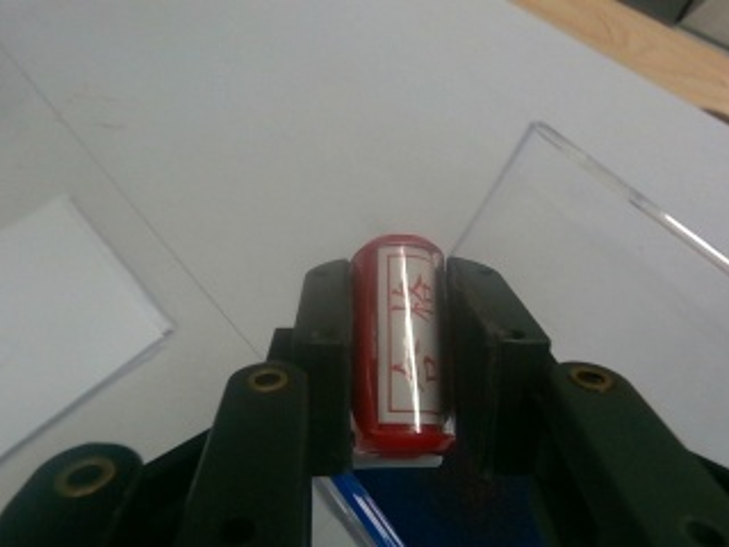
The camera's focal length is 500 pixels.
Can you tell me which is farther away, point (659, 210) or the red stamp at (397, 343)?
point (659, 210)

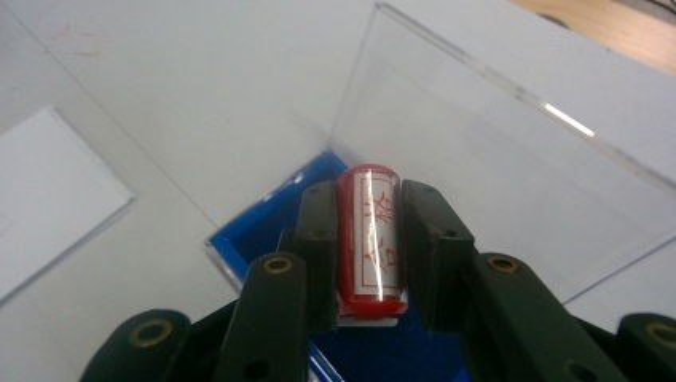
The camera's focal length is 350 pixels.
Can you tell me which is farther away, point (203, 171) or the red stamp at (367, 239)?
point (203, 171)

